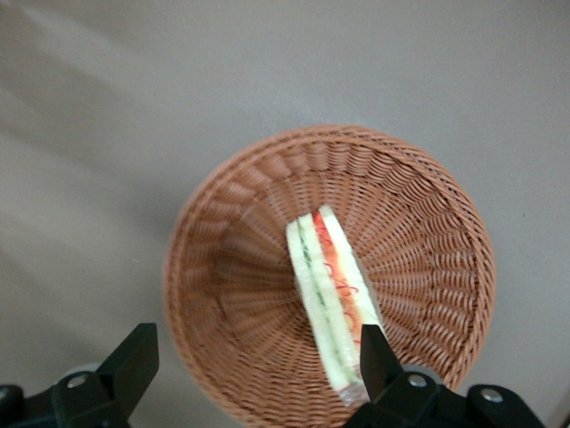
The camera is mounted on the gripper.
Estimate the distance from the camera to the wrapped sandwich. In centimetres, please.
26.6
